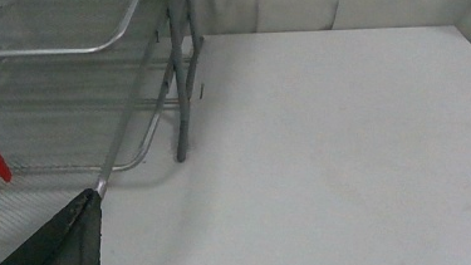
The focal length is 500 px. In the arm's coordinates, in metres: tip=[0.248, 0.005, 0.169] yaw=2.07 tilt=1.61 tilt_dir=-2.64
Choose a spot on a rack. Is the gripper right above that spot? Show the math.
Rack: at (173, 11)
Spot straight below the gripper: below the image
Error right in the image: about -0.087 m
Error up in the image: about 0.414 m
Image right, in the arm's axes = (cos(yaw), sin(yaw)) = (cos(2.07), sin(2.07)) = (-0.479, 0.878)
Image up, in the arm's axes = (-sin(yaw), cos(yaw)) = (-0.878, -0.479)
Move = error right * image right + error up * image up = -0.087 * (-0.479, 0.878) + 0.414 * (-0.878, -0.479) = (-0.322, -0.275) m
New position = tip + move = (0.248, 0.005) + (-0.322, -0.275) = (-0.074, -0.270) m
Distance to move = sqrt((-0.322)^2 + (-0.275)^2) = 0.423 m
Lined up (within 0.02 m)? 0.423 >= 0.02, so no
